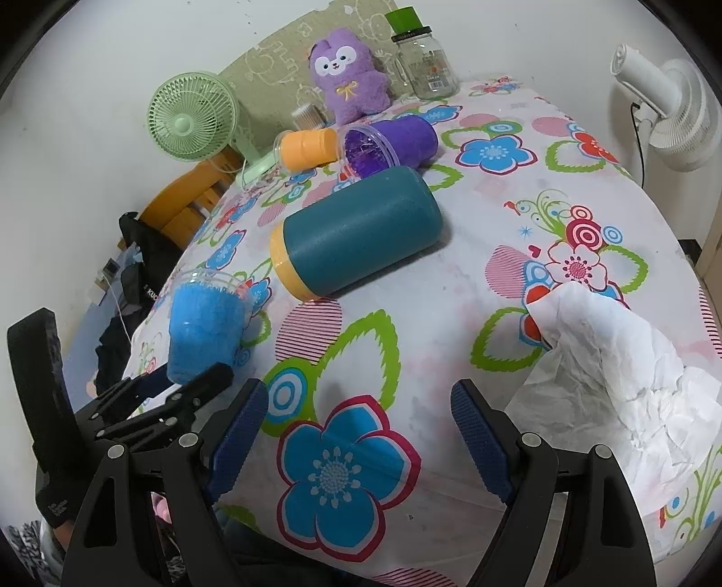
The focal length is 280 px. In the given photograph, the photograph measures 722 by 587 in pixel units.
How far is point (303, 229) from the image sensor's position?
0.168 metres

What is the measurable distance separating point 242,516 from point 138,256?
1.200m

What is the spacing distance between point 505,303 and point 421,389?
66 millimetres

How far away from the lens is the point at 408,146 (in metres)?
0.211

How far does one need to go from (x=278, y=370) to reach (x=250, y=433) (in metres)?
0.098

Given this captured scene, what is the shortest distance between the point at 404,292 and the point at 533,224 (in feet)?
0.337

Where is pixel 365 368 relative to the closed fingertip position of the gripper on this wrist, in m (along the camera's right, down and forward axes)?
(0.002, -0.002, 0.029)

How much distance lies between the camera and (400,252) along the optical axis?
170mm

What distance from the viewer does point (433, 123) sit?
311mm

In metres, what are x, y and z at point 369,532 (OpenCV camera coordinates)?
(0.005, 0.107, 0.102)

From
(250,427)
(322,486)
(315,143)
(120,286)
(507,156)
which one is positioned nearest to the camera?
(250,427)

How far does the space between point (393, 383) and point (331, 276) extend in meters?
0.076

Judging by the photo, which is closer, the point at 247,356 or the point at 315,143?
the point at 247,356

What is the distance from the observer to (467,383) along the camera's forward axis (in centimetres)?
10.5

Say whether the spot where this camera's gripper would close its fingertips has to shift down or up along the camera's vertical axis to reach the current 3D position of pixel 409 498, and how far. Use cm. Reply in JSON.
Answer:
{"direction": "down", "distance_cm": 5.1}

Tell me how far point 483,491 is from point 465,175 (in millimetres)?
235

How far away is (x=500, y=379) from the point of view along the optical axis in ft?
0.388

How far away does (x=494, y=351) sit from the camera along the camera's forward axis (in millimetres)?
128

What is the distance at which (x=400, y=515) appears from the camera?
0.334 ft

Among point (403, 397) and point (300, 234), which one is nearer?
point (403, 397)

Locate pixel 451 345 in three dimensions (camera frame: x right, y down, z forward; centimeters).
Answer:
(4.9, 1.9, 14.1)

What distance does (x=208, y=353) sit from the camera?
181 millimetres

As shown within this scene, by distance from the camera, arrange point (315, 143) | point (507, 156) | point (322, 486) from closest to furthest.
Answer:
1. point (322, 486)
2. point (507, 156)
3. point (315, 143)

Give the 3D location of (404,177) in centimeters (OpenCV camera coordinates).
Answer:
(2.8, -8.1, 15.5)

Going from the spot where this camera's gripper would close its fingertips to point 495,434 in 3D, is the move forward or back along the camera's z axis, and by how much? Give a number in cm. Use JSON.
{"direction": "back", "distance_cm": 5.6}

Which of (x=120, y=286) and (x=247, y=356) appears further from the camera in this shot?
(x=120, y=286)

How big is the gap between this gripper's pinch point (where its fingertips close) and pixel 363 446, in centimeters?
3.4
